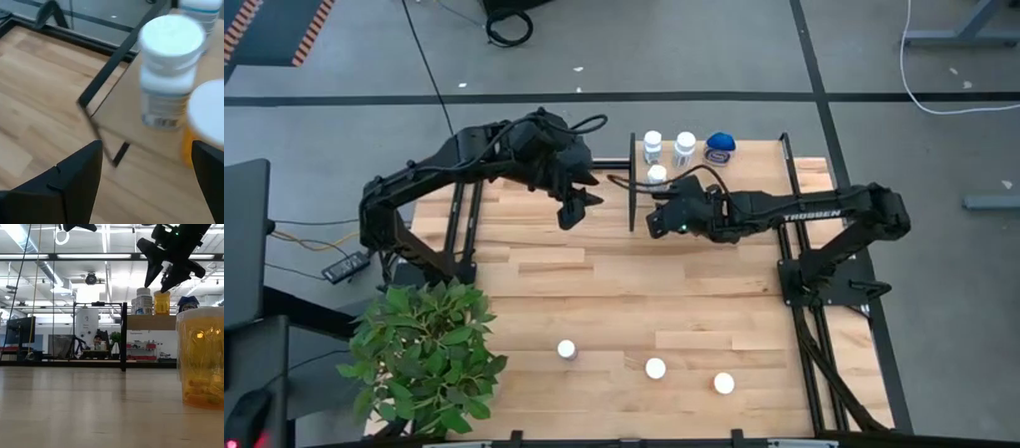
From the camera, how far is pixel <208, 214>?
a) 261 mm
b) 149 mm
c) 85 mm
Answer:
a
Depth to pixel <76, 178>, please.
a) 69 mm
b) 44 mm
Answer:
a
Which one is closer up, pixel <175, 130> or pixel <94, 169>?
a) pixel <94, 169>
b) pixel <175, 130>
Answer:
a
